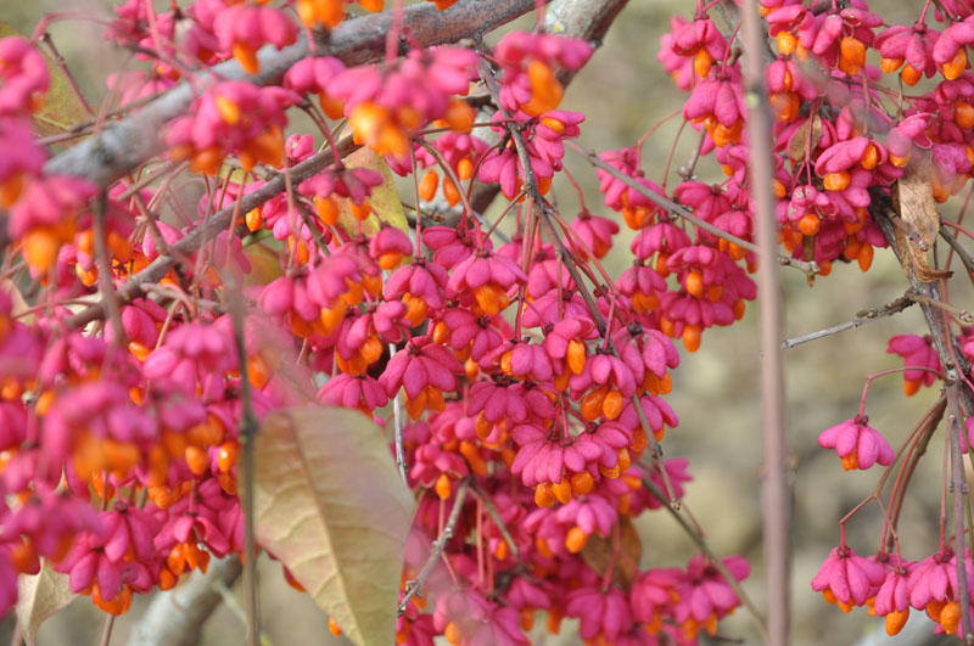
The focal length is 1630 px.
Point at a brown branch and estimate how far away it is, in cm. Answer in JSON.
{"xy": [208, 234], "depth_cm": 27.7}
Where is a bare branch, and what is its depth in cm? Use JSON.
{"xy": [436, 548], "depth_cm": 31.5}
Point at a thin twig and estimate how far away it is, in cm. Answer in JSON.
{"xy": [571, 264], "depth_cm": 28.7}
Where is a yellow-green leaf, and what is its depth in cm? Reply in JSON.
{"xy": [376, 198], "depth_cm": 31.1}
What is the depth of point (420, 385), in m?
0.287
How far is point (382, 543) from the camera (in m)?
0.251
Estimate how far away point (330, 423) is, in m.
0.246
